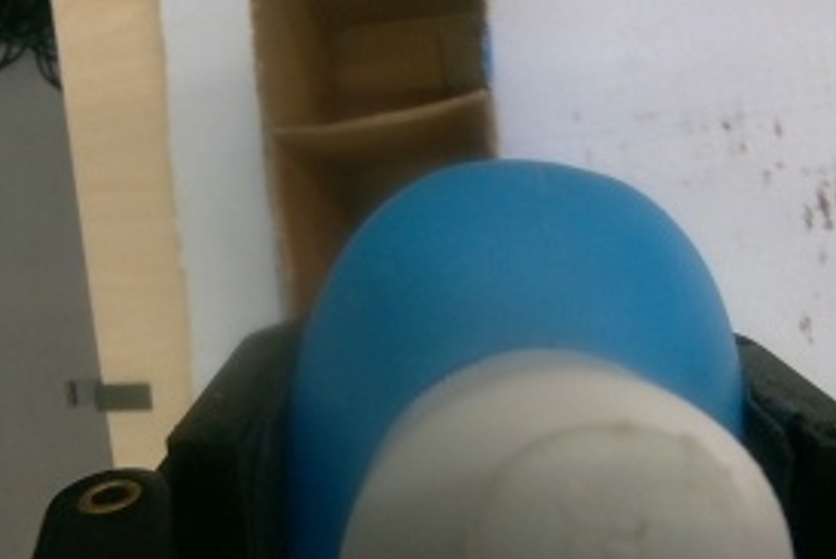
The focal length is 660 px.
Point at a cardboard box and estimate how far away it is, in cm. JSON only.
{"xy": [367, 19], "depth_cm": 42.7}
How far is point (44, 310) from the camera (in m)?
1.182
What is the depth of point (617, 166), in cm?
42.9
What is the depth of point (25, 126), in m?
1.163
